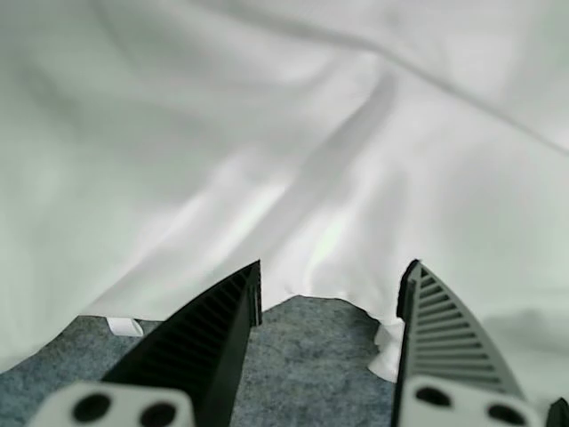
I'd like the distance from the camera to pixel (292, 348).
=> 0.166 m
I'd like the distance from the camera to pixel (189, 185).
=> 0.162 m
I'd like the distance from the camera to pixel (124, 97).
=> 0.148 m
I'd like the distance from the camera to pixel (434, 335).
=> 0.088 m
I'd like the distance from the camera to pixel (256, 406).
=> 0.183 m
